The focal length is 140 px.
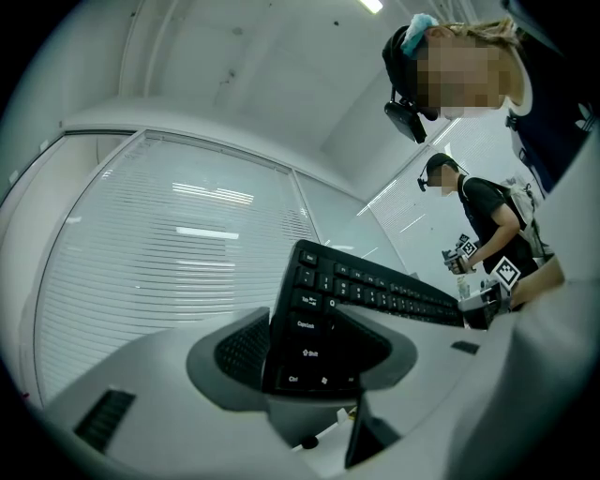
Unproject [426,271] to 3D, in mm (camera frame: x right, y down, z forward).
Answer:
(1371, 341, 1222)

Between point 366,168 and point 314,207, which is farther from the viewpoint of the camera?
point 366,168

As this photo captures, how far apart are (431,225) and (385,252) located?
0.650m

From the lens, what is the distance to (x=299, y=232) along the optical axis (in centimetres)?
71.0

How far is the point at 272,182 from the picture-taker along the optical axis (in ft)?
2.650

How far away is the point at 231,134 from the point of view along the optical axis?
33.06 inches

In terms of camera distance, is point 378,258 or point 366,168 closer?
point 378,258

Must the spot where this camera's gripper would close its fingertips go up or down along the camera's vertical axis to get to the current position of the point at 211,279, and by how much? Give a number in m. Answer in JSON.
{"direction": "down", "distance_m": 0.066}

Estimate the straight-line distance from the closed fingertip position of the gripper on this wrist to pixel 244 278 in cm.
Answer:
38.6

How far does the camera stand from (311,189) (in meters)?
1.032

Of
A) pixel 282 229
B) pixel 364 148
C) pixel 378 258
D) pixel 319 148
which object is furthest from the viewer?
pixel 319 148

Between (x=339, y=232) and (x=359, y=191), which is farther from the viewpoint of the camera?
(x=359, y=191)

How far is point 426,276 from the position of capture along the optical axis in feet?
3.993

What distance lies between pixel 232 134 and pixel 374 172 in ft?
5.595

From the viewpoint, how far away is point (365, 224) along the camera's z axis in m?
1.303

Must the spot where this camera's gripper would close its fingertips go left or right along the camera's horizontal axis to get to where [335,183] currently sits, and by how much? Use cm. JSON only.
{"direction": "right", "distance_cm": 35.2}

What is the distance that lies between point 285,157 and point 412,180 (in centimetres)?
150.4

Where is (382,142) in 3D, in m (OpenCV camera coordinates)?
(1.034, -1.231, 1.433)

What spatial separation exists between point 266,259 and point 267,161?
72.8 centimetres

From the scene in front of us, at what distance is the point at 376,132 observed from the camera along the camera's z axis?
140.6 cm

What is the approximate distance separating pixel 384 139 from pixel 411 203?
874mm

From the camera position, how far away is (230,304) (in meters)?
0.372

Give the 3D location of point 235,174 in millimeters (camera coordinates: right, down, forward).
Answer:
(-338, -344, 668)

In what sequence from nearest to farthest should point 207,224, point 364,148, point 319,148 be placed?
1. point 207,224
2. point 364,148
3. point 319,148

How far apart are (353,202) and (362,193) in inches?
22.64

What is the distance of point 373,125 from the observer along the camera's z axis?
137.8 centimetres

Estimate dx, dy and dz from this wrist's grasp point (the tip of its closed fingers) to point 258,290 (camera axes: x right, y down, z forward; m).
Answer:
(-0.147, 0.113, 0.335)
